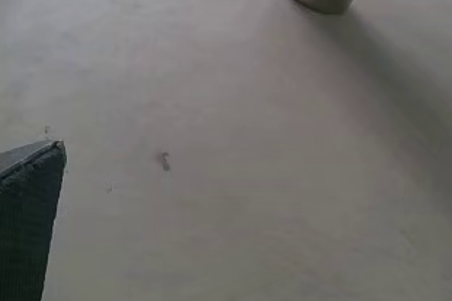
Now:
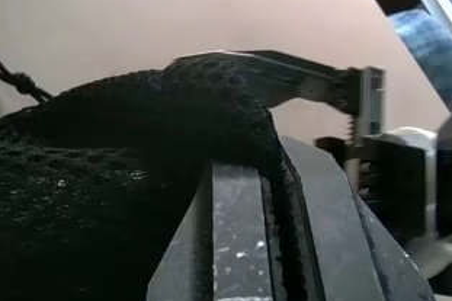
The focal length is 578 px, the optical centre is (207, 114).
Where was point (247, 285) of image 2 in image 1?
on the gripper
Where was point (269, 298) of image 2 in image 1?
on the gripper
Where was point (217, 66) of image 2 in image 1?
on the gripper
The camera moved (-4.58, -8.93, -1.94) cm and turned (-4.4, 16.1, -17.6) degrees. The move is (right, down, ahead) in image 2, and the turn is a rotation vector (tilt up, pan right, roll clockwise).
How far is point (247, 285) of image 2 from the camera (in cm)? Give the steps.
Same point in image 1: it moves with the camera, so can't triangulate
Depth ≈ 6.1 cm
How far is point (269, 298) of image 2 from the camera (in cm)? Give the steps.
Same point in image 1: it moves with the camera, so can't triangulate
Depth ≈ 6.0 cm
